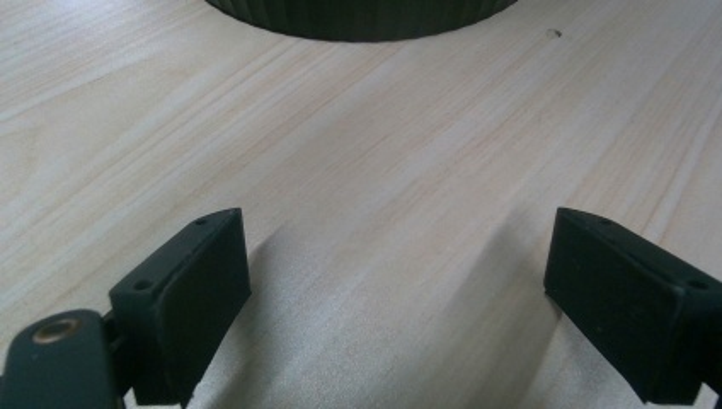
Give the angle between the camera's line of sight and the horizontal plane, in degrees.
~62 degrees
